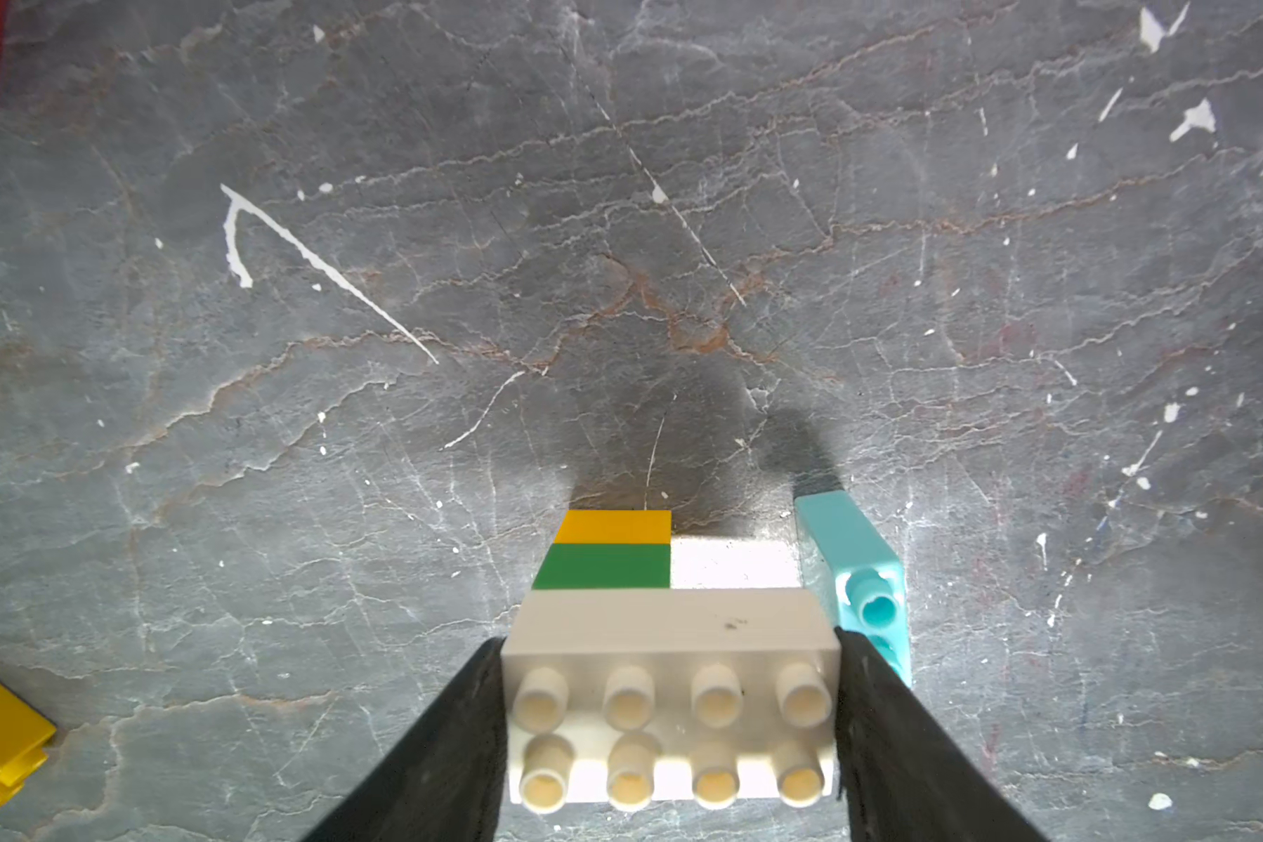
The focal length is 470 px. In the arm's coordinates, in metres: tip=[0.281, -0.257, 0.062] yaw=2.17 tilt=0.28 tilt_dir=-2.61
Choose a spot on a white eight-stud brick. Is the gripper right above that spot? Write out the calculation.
White eight-stud brick: at (669, 728)
Where the gripper would land: (673, 669)
Error right in the picture ≈ 0.000 m
Error up in the picture ≈ -0.002 m
Picture right, in the arm's axes = (cos(yaw), sin(yaw)) = (cos(2.17), sin(2.17)) = (-0.564, 0.826)
Picture up, in the arm's axes = (-sin(yaw), cos(yaw)) = (-0.826, -0.564)
Move = error right · picture right + error up · picture up = 0.000 · (-0.564, 0.826) + (-0.002) · (-0.826, -0.564) = (0.002, 0.001) m
Goal = tip + move = (0.281, -0.257) + (0.002, 0.001) = (0.283, -0.256) m
Distance to move = √(0.002² + 0.001²) = 0.002 m
Lined up (within 0.02 m)? 0.002 < 0.02, so yes
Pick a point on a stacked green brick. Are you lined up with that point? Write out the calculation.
Stacked green brick: at (605, 567)
Where the gripper would land: (673, 669)
Error right in the picture ≈ -0.016 m
Error up in the picture ≈ 0.009 m
Picture right, in the arm's axes = (cos(yaw), sin(yaw)) = (cos(2.17), sin(2.17)) = (-0.564, 0.826)
Picture up, in the arm's axes = (-sin(yaw), cos(yaw)) = (-0.826, -0.564)
Move = error right · picture right + error up · picture up = -0.016 · (-0.564, 0.826) + 0.009 · (-0.826, -0.564) = (0.002, -0.018) m
Goal = tip + move = (0.281, -0.257) + (0.002, -0.018) = (0.283, -0.275) m
Distance to move = √(0.002² + (-0.018)²) = 0.018 m
Lined up (within 0.02 m)? 0.018 < 0.02, so yes
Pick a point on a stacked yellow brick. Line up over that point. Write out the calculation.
Stacked yellow brick: at (612, 527)
Where the gripper would land: (673, 669)
Error right in the picture ≈ -0.016 m
Error up in the picture ≈ 0.010 m
Picture right, in the arm's axes = (cos(yaw), sin(yaw)) = (cos(2.17), sin(2.17)) = (-0.564, 0.826)
Picture up, in the arm's axes = (-sin(yaw), cos(yaw)) = (-0.826, -0.564)
Move = error right · picture right + error up · picture up = -0.016 · (-0.564, 0.826) + 0.010 · (-0.826, -0.564) = (0.001, -0.019) m
Goal = tip + move = (0.281, -0.257) + (0.001, -0.019) = (0.282, -0.276) m
Distance to move = √(0.001² + (-0.019)²) = 0.019 m
Lined up before the move (within 0.02 m)? 0.019 < 0.02, so yes
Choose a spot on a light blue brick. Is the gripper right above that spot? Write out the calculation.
Light blue brick: at (847, 553)
Where the gripper would land: (673, 669)
Error right in the picture ≈ 0.040 m
Error up in the picture ≈ 0.015 m
Picture right, in the arm's axes = (cos(yaw), sin(yaw)) = (cos(2.17), sin(2.17)) = (-0.564, 0.826)
Picture up, in the arm's axes = (-sin(yaw), cos(yaw)) = (-0.826, -0.564)
Move = error right · picture right + error up · picture up = 0.040 · (-0.564, 0.826) + 0.015 · (-0.826, -0.564) = (-0.035, 0.025) m
Goal = tip + move = (0.281, -0.257) + (-0.035, 0.025) = (0.246, -0.232) m
Distance to move = √((-0.035)² + 0.025²) = 0.043 m
Lined up (within 0.02 m)? 0.043 ≥ 0.02, so no
